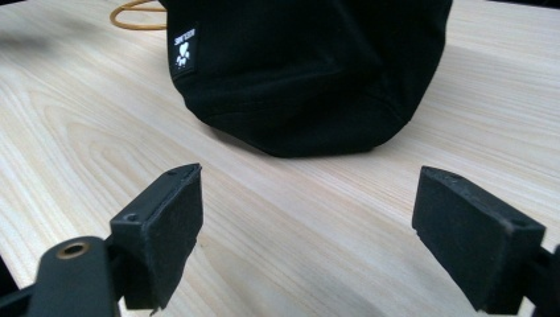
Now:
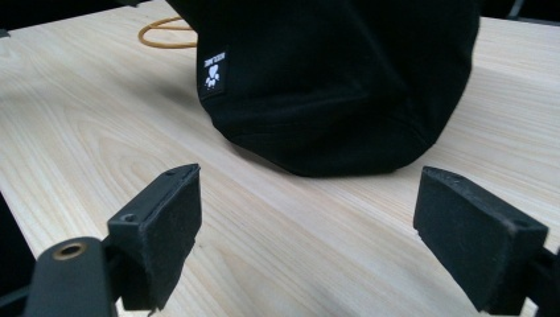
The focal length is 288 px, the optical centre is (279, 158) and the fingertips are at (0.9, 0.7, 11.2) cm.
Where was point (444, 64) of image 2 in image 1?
[417, 38]
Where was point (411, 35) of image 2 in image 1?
[383, 7]
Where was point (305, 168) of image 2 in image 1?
[281, 148]
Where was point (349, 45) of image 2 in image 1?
[320, 18]
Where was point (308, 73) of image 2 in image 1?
[279, 48]
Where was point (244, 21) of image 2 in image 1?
out of view
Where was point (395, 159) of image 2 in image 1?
[372, 137]
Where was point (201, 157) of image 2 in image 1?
[175, 141]
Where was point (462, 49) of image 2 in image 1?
[436, 22]
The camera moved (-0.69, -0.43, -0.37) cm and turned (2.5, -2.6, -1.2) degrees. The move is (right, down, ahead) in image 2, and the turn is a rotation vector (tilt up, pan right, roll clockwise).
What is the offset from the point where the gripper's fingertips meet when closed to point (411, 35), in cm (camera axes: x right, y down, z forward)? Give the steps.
Same point in image 1: (383, 7)
Lens distortion: small
With the camera's turn undone = (383, 7) rotated by (-2.5, 2.6, 1.2) degrees = (399, 22)
Shift in y = 22 − 35 = -13 px
Pixels from centre = 22 − 158 = -136 px
Depth = (focal length × move down − pixels from centre × move ahead) / shift = (288 × (-0.43) − (-136) × (-0.37)) / (-13) = (-123.84 − 50.32) / (-13) = -174.16 / (-13) = 13.4 cm
Right of the camera = (x − centre x) × depth / focal length = (411 − 279) × 13.4 / 288 = 6.1 cm
Down from the camera = (y − centre y) × depth / focal length = (35 − 158) × 13.4 / 288 = -5.7 cm
From the fingertips = (right, down, depth) − fingertips = (6.1, -5.7, 13.4) − (0.9, 0.7, 11.2) = (5.2, -6.4, 2.2) cm
If I closed now, would that point be between the fingertips? no
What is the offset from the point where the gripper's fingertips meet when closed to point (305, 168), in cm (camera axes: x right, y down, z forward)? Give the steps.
Same point in image 1: (281, 148)
Lens distortion: small
With the camera's turn undone = (281, 148) rotated by (-2.5, 2.6, 1.2) degrees = (294, 161)
Shift in x = 294 − 305 = -11 px
Pixels from centre = 294 − 279 = 15 px
Depth = (focal length × move right − pixels from centre × move ahead) / shift = (288 × (-0.69) − 15 × (-0.37)) / (-11) = (-198.72 − (-5.55)) / (-11) = -193.17 / (-11) = 17.6 cm
Right of the camera = (x − centre x) × depth / focal length = (305 − 279) × 17.6 / 288 = 1.6 cm
Down from the camera = (y − centre y) × depth / focal length = (168 − 158) × 17.6 / 288 = 0.6 cm
From the fingertips = (right, down, depth) − fingertips = (1.6, 0.6, 17.6) − (0.9, 0.7, 11.2) = (0.7, -0.1, 6.4) cm
If I closed now, would that point be between the fingertips? no
